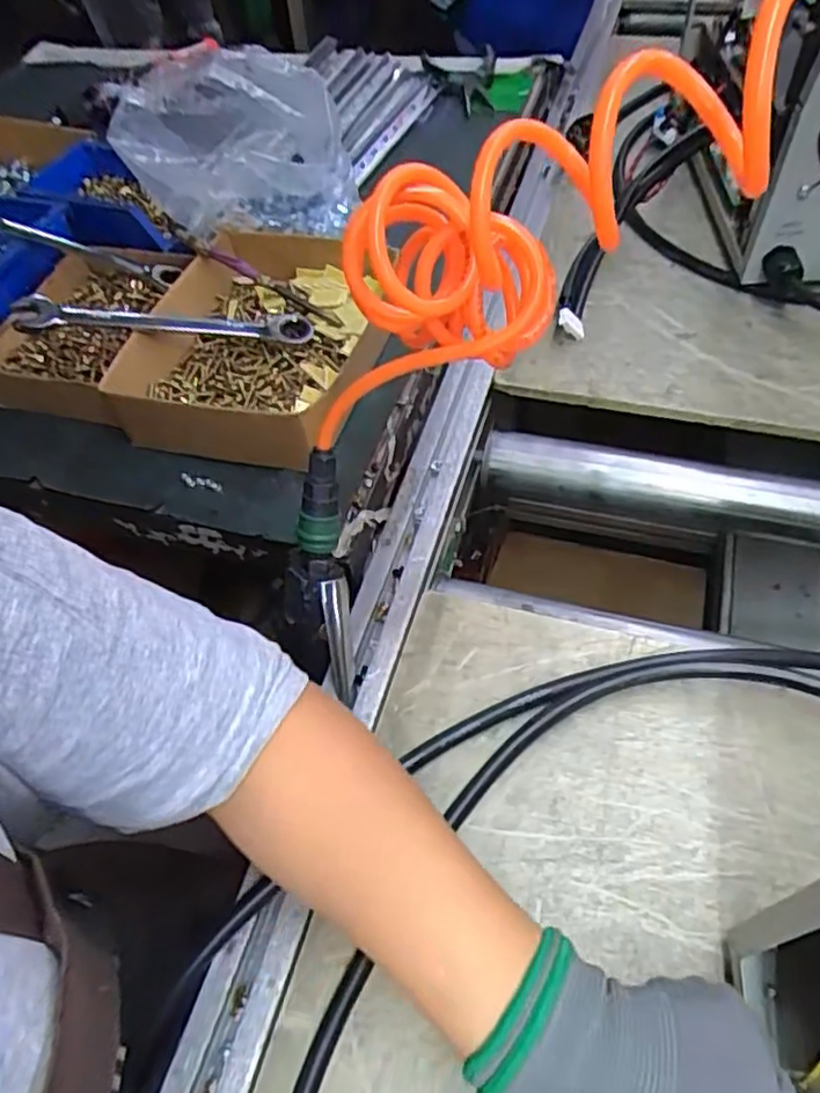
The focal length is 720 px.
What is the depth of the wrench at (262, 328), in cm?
55.9
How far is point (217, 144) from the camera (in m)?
0.547
